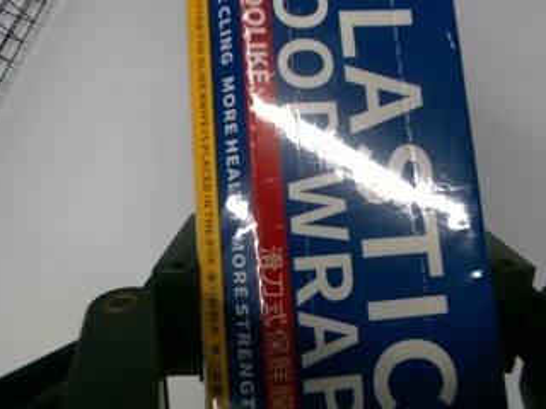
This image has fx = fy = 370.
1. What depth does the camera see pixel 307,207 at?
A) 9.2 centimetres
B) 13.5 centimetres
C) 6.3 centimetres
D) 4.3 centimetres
C
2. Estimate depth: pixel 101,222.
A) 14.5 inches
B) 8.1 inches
B
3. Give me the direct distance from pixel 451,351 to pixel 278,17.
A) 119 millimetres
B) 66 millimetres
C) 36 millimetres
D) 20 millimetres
B
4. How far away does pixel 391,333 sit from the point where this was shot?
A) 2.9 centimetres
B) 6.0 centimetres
B
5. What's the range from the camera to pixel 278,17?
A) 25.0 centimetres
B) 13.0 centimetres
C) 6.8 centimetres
C
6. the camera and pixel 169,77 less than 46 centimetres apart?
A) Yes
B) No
A
